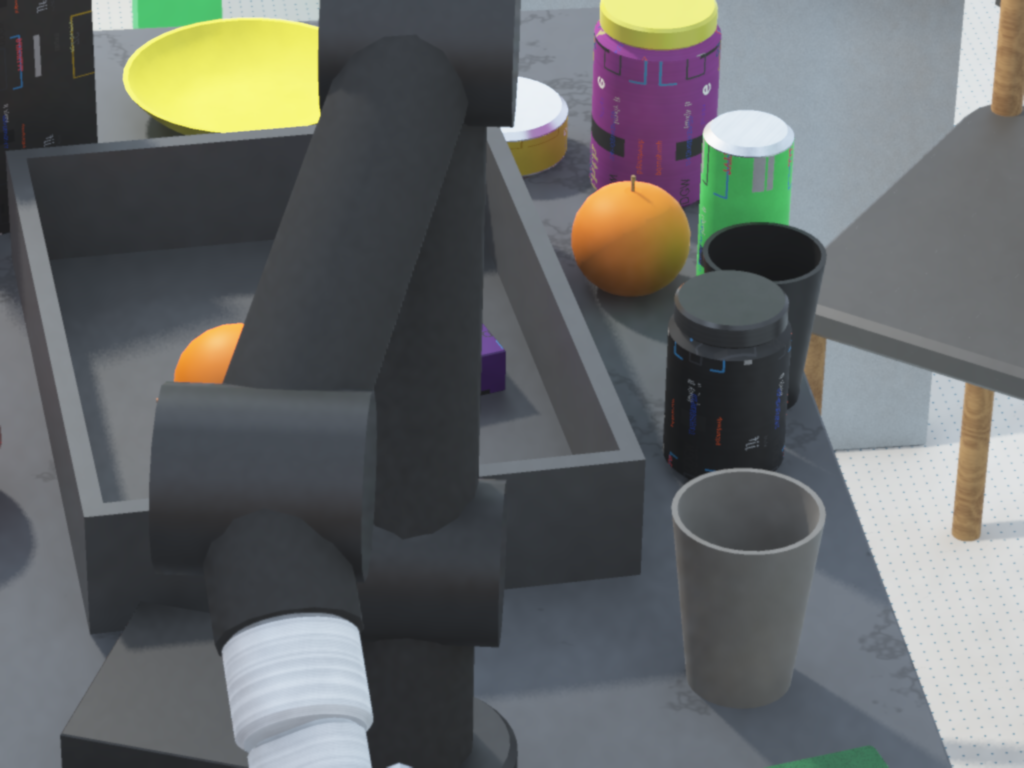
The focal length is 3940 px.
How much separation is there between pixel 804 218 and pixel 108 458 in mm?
1609

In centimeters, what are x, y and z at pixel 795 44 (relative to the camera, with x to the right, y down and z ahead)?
(26.2, -31.3, 363.4)

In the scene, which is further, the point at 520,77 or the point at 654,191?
the point at 520,77

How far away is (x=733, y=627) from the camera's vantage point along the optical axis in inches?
78.90

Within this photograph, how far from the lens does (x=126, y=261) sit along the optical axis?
2407 millimetres

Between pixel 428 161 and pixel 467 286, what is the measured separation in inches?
4.24

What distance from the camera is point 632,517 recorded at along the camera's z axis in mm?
2117

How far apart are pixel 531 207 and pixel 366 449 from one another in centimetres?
72.6

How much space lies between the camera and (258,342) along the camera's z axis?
5.429ft

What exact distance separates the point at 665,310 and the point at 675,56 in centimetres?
16.2

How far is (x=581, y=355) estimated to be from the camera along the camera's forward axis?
86.10 inches

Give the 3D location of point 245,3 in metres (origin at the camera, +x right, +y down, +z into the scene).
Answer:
(-0.318, -0.454, 4.693)

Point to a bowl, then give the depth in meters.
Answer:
[228, 76], 2.609 meters

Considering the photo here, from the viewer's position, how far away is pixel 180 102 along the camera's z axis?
2578 mm

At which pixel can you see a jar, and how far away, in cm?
[654,93], 242.4 cm

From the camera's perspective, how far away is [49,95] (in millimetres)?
2408

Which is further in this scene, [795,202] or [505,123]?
[795,202]

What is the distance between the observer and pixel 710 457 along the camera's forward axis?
219.6 centimetres

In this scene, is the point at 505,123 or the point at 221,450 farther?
the point at 505,123
